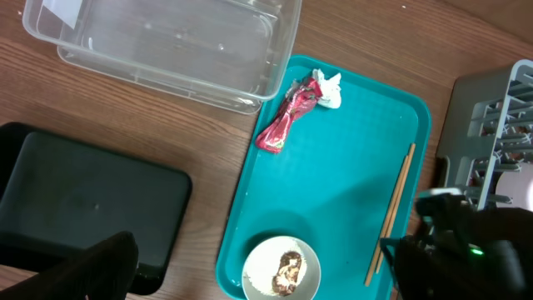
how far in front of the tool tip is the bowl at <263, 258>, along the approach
9.4 in
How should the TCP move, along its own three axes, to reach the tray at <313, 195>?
right by 3.1 in; down by 7.9 in; forward by 12.3 in
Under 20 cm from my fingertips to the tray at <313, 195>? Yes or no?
no
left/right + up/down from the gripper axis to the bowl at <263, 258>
left by 0.2 in; down by 10.6 in
